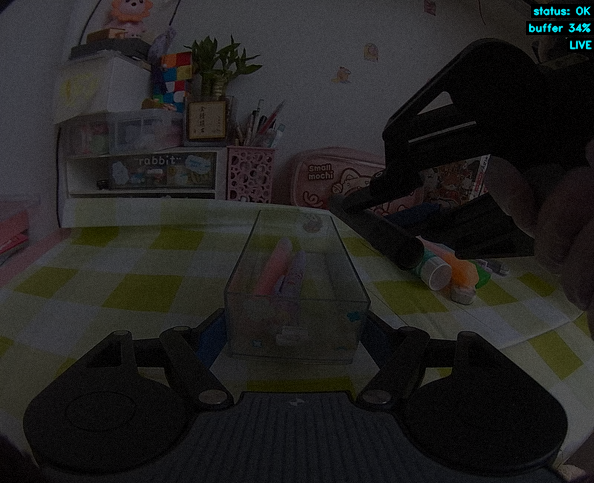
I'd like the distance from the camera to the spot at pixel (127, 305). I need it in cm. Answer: 17.4 cm
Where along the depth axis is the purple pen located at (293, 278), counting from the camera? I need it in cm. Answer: 20.6 cm
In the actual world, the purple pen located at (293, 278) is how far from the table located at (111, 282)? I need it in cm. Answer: 15.5 cm
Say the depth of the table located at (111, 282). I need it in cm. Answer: 19.7 cm
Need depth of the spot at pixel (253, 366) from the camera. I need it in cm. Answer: 14.1 cm
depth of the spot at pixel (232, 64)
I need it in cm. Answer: 36.5 cm
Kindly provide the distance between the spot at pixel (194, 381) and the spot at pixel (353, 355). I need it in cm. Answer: 9.9 cm
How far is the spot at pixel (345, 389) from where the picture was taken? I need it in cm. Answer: 13.3 cm
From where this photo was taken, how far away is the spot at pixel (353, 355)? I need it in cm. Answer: 14.1 cm
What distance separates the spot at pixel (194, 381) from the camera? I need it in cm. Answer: 6.4 cm
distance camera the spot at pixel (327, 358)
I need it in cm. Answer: 14.2 cm
